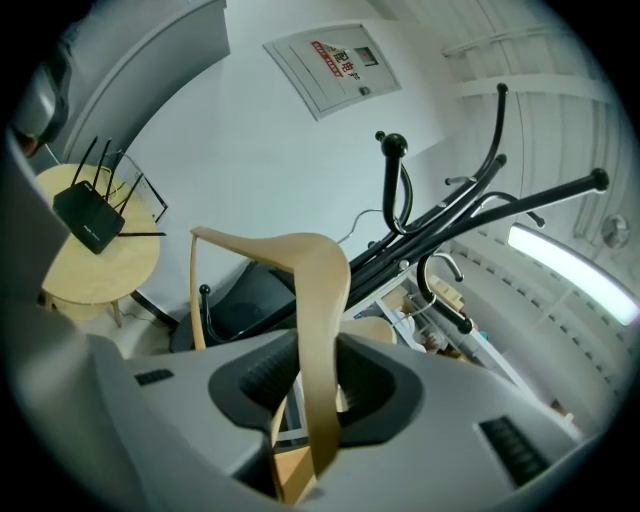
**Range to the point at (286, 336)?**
~9.5 centimeters

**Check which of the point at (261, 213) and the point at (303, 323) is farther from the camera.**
the point at (261, 213)

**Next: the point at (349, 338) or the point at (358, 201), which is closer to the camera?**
the point at (349, 338)

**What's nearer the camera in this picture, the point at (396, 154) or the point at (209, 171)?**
the point at (396, 154)

